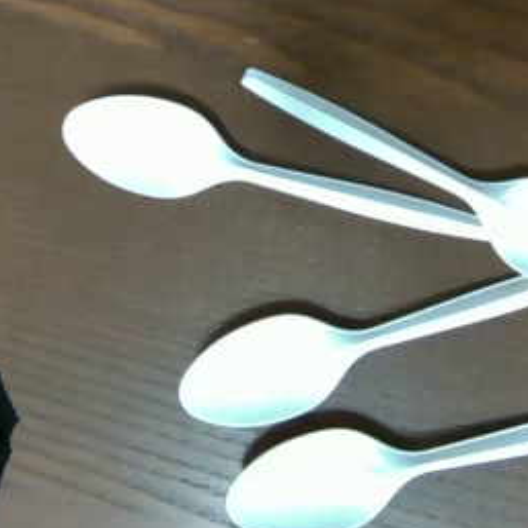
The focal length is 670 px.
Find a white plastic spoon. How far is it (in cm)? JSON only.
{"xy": [140, 138], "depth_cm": 25.9}
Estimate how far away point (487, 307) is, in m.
0.25
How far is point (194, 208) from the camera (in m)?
0.26
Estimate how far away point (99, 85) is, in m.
0.27
